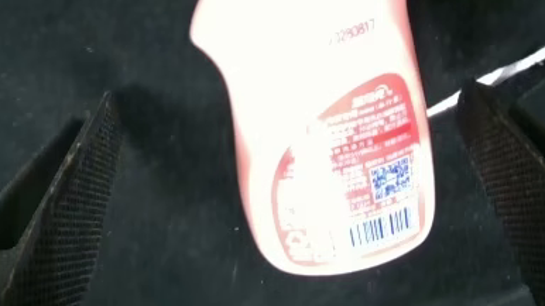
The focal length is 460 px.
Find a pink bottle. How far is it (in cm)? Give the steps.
Position in the image: (314, 98)
Edges: (222, 76), (416, 56)
Size in the image = sqrt((416 - 222)**2 + (76 - 56)**2) = 195 px
Physical size ~ 4.4 cm
Depth = focal length * physical size / size in the image = 460 * 4.4 / 195 = 10.4 cm
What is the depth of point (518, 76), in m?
0.133
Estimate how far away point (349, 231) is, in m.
0.111
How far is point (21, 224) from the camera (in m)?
0.080
